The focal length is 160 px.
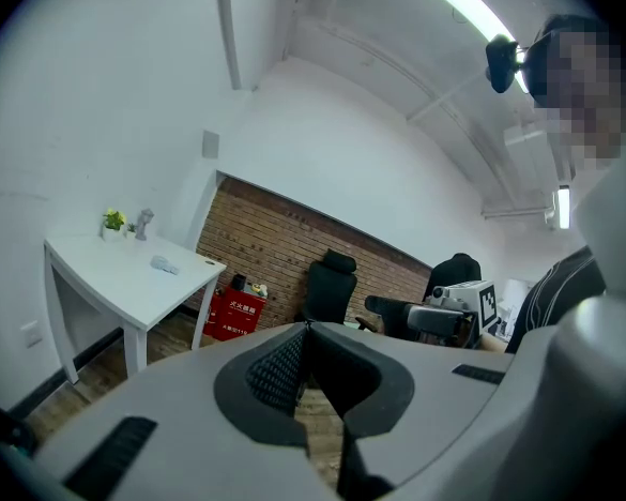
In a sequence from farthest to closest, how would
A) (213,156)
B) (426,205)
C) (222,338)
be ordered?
(426,205) > (222,338) > (213,156)

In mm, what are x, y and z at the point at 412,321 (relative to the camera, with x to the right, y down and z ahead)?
(98, 71, 140)

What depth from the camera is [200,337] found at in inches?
38.40

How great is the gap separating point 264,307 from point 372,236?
1280 mm

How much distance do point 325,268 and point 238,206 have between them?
0.994m

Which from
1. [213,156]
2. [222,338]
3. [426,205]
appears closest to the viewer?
[213,156]

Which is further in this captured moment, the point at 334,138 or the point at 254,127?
the point at 334,138

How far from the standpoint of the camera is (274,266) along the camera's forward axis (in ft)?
4.882

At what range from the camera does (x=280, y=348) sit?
7.2cm

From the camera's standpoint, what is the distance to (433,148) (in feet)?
5.627

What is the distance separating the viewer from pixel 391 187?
1.556 meters

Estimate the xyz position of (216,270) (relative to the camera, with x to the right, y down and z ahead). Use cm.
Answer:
(-56.3, 12.1, 85.4)

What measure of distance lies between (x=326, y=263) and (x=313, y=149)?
1.066 meters

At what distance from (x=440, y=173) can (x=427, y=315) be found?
2548 millimetres

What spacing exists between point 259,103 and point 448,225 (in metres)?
2.677

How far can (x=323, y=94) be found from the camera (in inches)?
49.58

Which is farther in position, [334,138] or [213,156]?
[334,138]

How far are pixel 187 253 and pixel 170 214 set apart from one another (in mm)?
411

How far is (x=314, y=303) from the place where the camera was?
1464mm

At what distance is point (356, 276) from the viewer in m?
1.720

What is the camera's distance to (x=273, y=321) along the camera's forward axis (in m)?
1.536

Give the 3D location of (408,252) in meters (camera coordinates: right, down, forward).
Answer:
(1.073, 0.024, 1.686)
